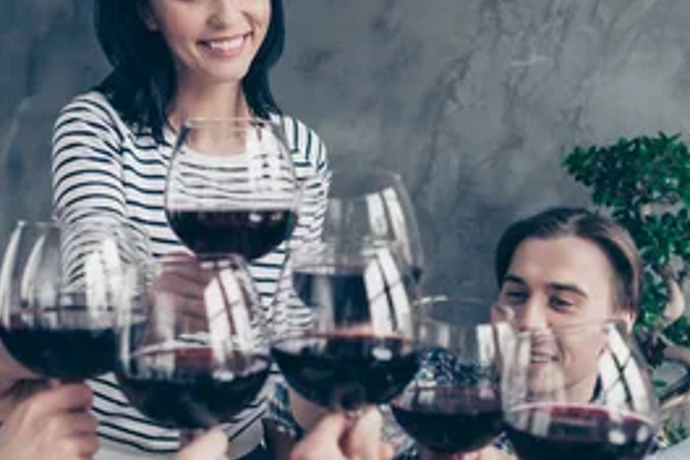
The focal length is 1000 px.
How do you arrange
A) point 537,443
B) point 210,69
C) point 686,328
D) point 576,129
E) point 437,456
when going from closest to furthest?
point 537,443 → point 437,456 → point 210,69 → point 686,328 → point 576,129

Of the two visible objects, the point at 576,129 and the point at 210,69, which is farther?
the point at 576,129

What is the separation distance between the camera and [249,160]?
41.3 inches

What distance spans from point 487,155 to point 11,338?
2811mm

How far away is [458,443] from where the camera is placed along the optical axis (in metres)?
1.00

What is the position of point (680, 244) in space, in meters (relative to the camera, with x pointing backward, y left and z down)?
(-2.86, -0.96, 0.04)

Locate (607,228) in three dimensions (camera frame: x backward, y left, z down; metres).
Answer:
(-2.09, -0.55, 0.00)

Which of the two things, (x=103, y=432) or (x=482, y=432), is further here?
(x=103, y=432)

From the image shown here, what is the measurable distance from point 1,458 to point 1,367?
326 mm

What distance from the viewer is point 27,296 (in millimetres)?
899

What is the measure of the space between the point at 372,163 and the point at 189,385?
290 centimetres

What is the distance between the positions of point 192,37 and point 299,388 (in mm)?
1022

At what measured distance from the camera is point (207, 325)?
0.83 meters

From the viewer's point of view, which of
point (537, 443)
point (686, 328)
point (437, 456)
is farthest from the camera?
point (686, 328)

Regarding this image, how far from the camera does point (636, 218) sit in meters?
2.92

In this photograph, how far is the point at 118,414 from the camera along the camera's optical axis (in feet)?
6.02

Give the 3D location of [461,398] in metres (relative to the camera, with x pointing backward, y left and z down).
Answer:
(-0.98, -0.12, 0.17)

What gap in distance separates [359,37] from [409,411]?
2.85 meters

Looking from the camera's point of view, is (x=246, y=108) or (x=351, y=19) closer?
(x=246, y=108)

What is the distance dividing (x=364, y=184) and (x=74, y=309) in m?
0.34

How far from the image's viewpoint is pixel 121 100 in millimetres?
1809

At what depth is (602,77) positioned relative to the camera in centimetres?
346

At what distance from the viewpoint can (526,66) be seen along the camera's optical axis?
139 inches
